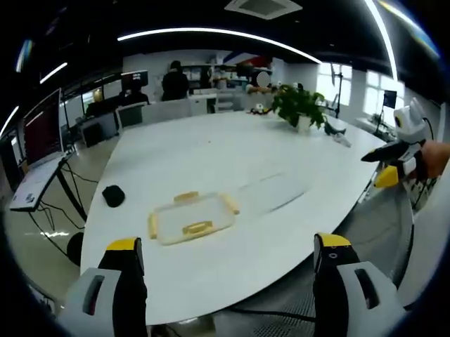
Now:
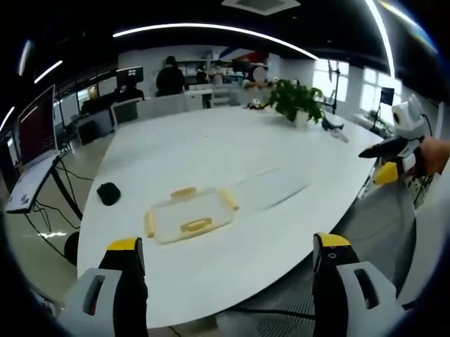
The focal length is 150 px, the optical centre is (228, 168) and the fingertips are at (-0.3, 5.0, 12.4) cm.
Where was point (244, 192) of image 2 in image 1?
[246, 197]
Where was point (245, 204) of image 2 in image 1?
[246, 208]
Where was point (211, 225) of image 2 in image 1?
[212, 227]
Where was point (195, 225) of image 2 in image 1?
[196, 228]
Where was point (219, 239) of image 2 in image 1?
[219, 242]
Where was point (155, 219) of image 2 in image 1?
[158, 221]
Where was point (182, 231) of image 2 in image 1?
[184, 233]
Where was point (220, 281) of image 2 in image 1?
[219, 281]
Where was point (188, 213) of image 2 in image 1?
[190, 216]
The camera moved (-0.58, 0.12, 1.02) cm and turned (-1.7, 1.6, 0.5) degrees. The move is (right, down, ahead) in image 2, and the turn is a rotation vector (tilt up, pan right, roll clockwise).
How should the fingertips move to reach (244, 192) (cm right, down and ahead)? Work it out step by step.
Same point in image 1: (246, 197)
Lens distortion: small
With the camera's turn undone = (246, 197) rotated by (1.7, -1.6, -0.5) degrees = (242, 192)
Parallax in x = 242 - 244 = -2 px, too small to triangulate
Depth by eye: about 36.9 cm
Right of the camera: about 3.8 cm
Down from the camera: about 6.0 cm
From the fingertips = (right, down, depth) - fingertips = (3.8, 6.0, 36.9) - (-0.3, 5.0, 12.4) = (4.1, 1.0, 24.5) cm
Would the fingertips close on that exact spot? no
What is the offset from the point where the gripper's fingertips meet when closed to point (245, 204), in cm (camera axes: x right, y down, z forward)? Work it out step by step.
Same point in image 1: (246, 208)
Lens distortion: small
With the camera's turn undone = (246, 208) rotated by (1.7, -1.6, -0.5) degrees = (242, 203)
Parallax in x = 242 - 245 = -3 px, too small to triangulate
Depth by eye: about 33.5 cm
Right of the camera: about 3.7 cm
Down from the camera: about 8.2 cm
From the fingertips = (right, down, depth) - fingertips = (3.7, 8.2, 33.5) - (-0.3, 5.0, 12.4) = (4.0, 3.2, 21.1) cm
Would the fingertips close on that exact spot? no
